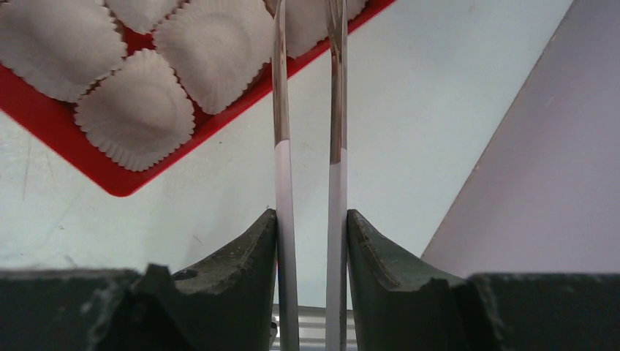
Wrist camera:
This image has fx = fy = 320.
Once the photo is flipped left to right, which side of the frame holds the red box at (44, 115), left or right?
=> right
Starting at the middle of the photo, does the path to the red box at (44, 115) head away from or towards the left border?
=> towards
